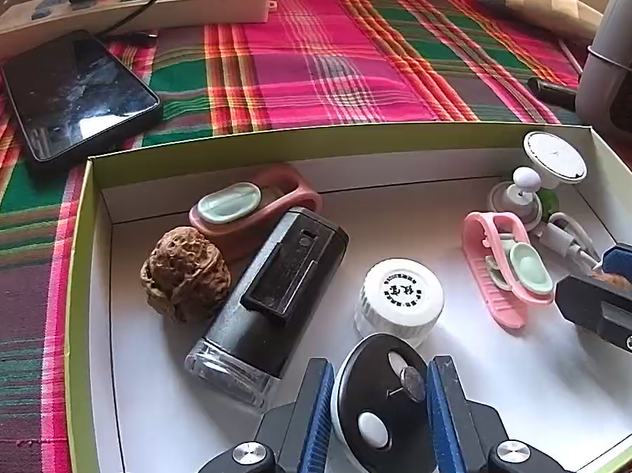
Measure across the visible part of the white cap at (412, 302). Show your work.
True size ≈ 2.7 cm
Endpoints: (360, 291), (442, 309)
Size in the image = √((442 - 360)² + (309 - 291)²) = 84 px
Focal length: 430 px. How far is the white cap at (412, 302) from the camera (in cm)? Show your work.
Depth = focal length · true size / size in the image = 430 · 2.7 / 84 = 13.8 cm
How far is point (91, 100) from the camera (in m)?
0.184
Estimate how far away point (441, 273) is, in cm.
17.1
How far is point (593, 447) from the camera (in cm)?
13.6
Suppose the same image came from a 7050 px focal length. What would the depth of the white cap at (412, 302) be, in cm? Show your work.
Depth = focal length · true size / size in the image = 7050 · 2.7 / 84 = 226.6 cm
